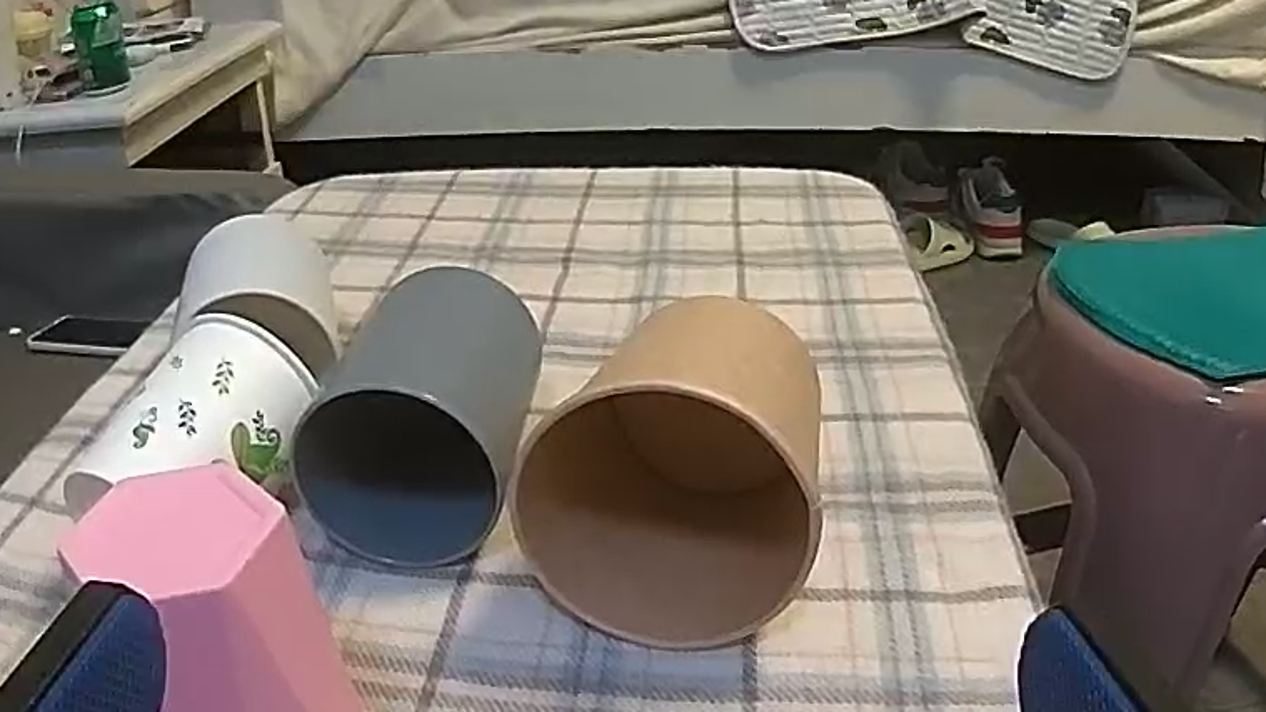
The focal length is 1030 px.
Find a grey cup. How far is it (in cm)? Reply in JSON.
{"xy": [407, 439], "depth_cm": 37.5}
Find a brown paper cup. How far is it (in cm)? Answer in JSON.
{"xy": [666, 499], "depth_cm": 34.5}
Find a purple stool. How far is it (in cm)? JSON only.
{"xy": [1203, 484], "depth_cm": 48.7}
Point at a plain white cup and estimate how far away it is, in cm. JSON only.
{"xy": [259, 272], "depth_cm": 38.9}
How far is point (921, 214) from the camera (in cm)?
171.7
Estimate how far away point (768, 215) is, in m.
0.59
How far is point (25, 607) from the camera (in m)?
0.31
